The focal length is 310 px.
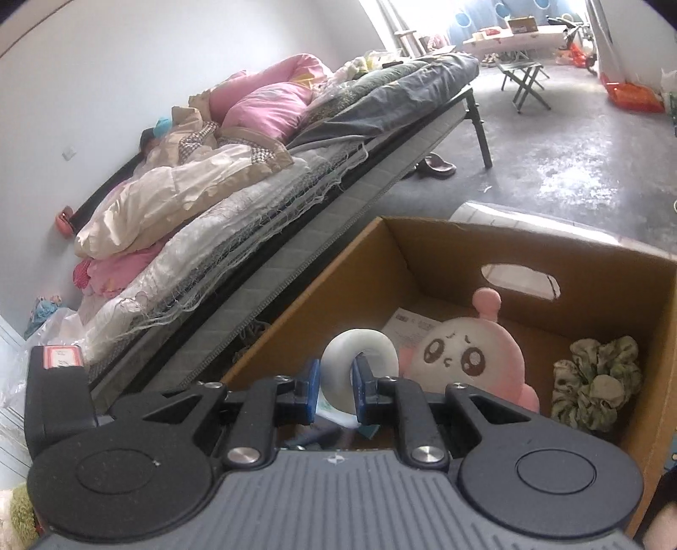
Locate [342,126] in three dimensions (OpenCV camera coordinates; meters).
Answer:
(0.012, -0.372, 0.662)

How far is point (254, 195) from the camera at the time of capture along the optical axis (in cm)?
58.4

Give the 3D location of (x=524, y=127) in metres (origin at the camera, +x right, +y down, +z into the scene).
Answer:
(0.987, -0.845, 1.300)

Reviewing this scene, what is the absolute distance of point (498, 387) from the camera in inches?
7.21

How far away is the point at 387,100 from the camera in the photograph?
0.708 m

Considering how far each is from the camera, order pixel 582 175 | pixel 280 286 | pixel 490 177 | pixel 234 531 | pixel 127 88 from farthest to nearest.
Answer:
pixel 127 88 > pixel 490 177 > pixel 582 175 > pixel 280 286 > pixel 234 531

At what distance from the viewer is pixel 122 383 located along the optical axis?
21.93 inches

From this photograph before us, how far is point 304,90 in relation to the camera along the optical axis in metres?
0.893

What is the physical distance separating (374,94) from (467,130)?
3.634 feet

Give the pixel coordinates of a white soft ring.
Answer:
[337, 368]

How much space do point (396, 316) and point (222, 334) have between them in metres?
0.519

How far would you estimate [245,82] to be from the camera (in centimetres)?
90.2

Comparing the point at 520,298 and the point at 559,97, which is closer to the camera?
the point at 520,298

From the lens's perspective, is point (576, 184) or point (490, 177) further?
point (490, 177)

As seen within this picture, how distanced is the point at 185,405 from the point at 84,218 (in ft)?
8.184

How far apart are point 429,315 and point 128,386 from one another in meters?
0.652

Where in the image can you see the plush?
(461, 360)

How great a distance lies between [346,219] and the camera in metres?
0.840

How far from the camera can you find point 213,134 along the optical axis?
2.885 feet
